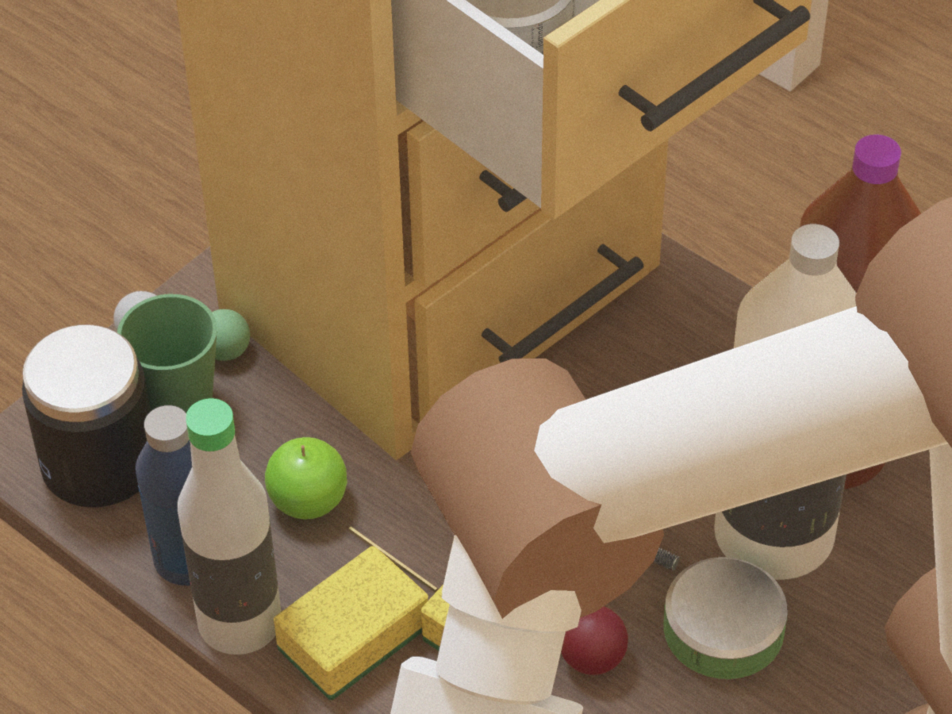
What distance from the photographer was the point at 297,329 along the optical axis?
1839 millimetres

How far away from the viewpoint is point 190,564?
1664 millimetres

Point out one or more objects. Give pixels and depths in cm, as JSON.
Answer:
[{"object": "jar", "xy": [86, 414], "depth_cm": 172.6}, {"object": "sponge", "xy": [351, 622], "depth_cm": 169.5}]

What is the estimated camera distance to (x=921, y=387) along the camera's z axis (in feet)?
3.966

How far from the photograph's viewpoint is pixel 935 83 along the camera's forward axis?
324.0 centimetres

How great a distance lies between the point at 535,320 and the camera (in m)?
1.841

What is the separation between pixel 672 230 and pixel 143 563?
1.420m

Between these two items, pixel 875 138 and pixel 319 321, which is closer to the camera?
pixel 875 138

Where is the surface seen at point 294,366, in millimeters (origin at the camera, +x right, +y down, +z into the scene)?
(-139, 7, 1882)

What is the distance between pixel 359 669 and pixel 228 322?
1.042ft

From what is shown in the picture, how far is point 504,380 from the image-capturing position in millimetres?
1395

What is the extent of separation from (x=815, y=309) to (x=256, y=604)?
1.434 ft

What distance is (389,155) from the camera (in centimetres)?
159.6

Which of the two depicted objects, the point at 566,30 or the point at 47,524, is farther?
the point at 47,524

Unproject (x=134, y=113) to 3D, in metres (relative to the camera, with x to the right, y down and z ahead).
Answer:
(-0.449, -0.321, 3.220)

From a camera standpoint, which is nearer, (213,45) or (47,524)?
(213,45)

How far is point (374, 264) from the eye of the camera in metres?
1.681

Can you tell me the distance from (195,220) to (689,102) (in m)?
1.688
